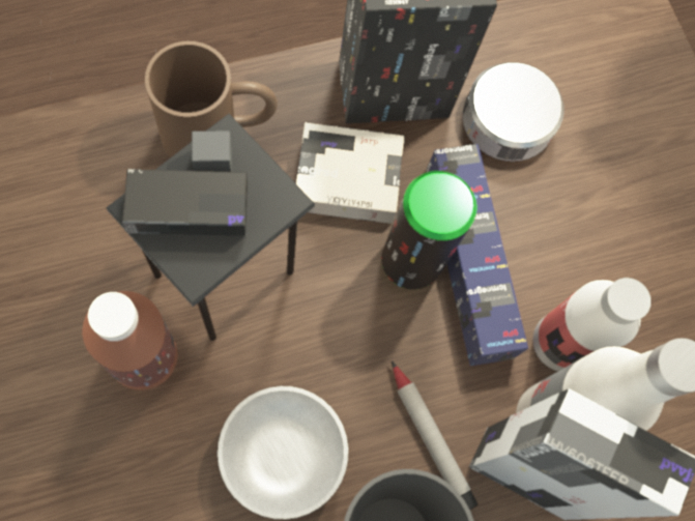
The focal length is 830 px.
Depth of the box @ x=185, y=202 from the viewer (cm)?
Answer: About 52.8cm.
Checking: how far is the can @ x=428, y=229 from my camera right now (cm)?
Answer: Approximately 58.2cm.
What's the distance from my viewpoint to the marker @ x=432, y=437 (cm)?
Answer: The depth is 65.5cm.
